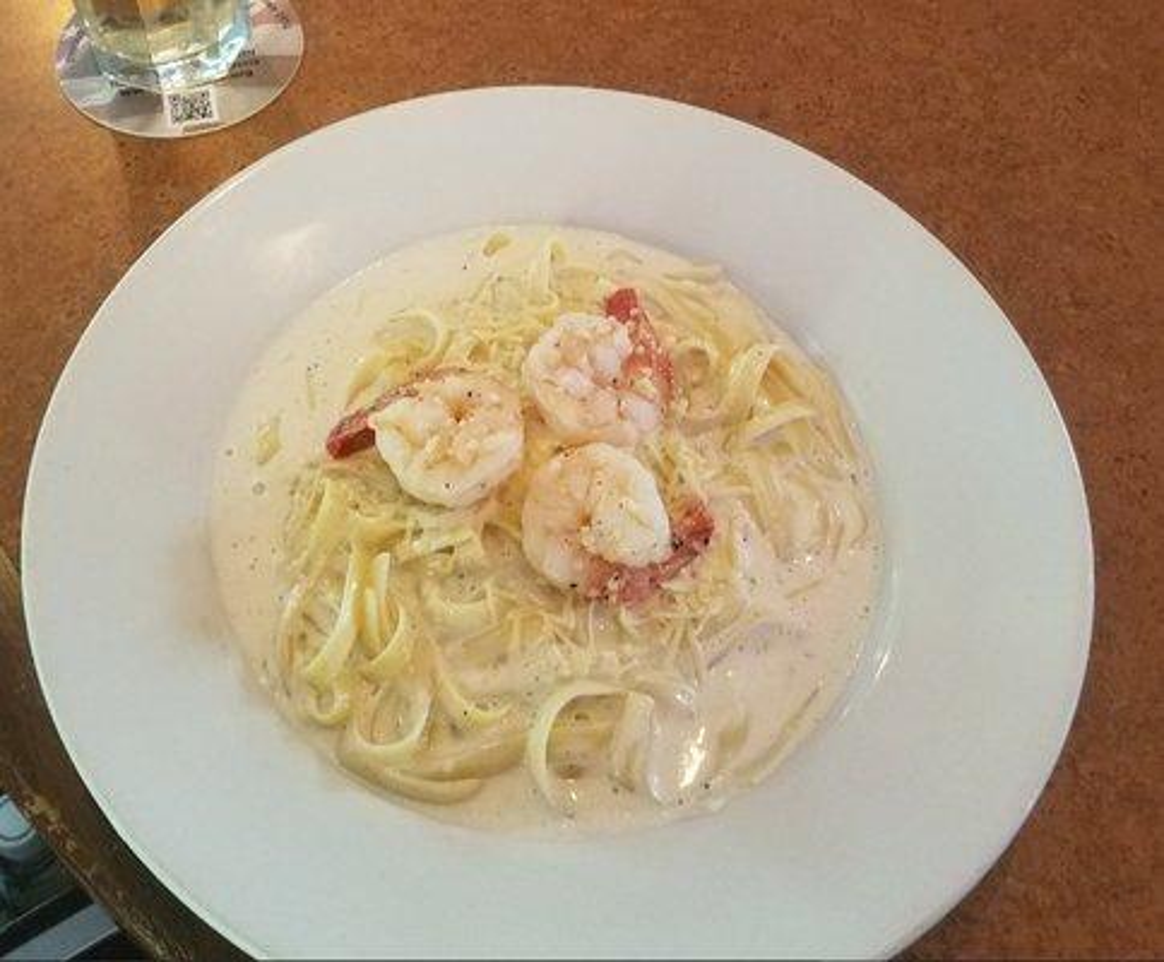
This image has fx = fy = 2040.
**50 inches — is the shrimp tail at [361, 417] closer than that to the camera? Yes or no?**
yes

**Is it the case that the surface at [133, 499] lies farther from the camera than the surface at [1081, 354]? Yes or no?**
no

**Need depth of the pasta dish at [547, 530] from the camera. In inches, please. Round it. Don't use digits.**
twenty-one inches

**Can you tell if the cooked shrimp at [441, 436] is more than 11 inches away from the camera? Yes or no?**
yes

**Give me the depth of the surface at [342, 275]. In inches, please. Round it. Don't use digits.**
twenty-four inches

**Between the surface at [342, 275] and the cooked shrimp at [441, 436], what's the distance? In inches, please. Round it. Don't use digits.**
three inches

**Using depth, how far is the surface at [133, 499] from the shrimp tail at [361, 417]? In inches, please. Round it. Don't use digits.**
three inches

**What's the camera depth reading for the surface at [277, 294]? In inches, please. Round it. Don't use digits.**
twenty-three inches

